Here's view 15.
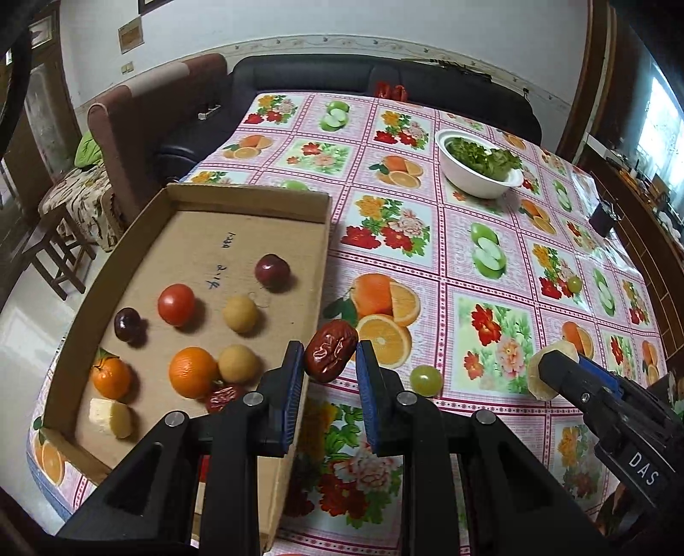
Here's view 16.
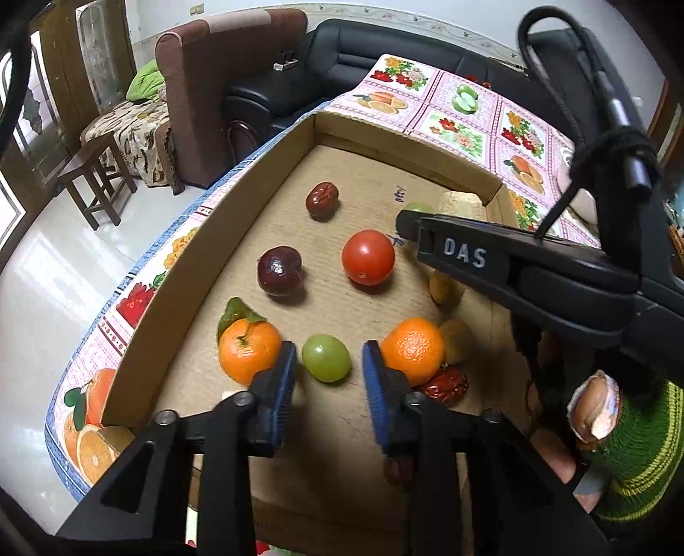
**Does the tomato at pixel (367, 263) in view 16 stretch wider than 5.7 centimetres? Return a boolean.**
false

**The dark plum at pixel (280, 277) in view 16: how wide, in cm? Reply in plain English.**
About 2.5 centimetres across.

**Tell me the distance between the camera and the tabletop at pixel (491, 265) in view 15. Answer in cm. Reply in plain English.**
Looks like 25.4 centimetres.

